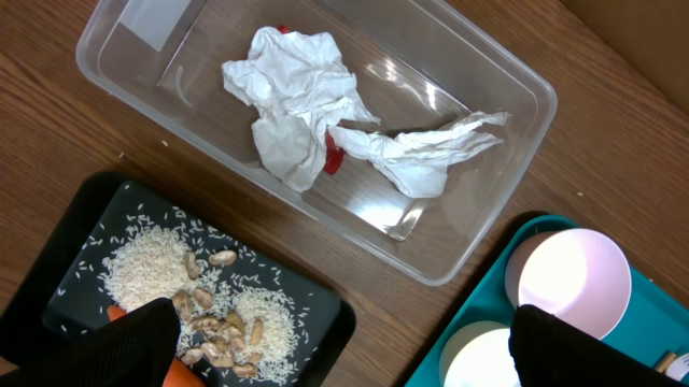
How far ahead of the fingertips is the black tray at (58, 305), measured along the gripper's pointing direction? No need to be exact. about 18 cm
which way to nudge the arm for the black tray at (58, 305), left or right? left
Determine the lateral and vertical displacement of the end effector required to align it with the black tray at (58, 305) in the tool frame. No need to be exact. left by 27 cm, then down by 17 cm
